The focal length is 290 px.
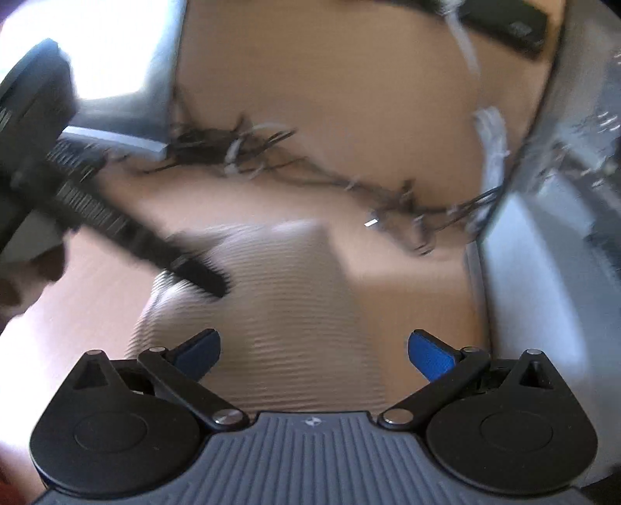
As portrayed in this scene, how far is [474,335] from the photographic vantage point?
256 millimetres

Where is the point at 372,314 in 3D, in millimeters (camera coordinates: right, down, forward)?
(56, 49, 261)

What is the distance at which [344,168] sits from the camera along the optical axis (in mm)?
424

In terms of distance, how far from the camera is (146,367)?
2.78 inches

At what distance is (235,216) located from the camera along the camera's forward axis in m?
0.336

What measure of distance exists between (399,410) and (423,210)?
36.3cm

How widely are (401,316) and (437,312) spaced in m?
0.043

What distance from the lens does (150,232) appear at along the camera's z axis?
0.406ft

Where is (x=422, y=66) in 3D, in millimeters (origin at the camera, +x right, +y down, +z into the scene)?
(143, -247, 298)

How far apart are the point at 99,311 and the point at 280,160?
32.8 cm

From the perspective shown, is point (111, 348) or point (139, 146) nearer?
point (111, 348)

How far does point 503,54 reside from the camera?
24.1cm

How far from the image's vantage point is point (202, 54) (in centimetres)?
37.7

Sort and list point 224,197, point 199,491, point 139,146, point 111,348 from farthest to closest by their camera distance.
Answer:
point 224,197 > point 139,146 > point 111,348 > point 199,491

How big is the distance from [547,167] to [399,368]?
11.25 inches

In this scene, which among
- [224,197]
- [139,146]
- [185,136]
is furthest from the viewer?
[185,136]

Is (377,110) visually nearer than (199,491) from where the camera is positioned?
No

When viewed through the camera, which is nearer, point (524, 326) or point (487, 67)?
point (524, 326)

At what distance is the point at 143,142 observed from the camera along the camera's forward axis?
0.839 ft

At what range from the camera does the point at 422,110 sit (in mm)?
335

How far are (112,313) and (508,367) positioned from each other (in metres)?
0.275

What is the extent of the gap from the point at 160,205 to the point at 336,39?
31.9cm

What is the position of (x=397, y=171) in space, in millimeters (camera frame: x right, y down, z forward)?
(125, -127, 400)
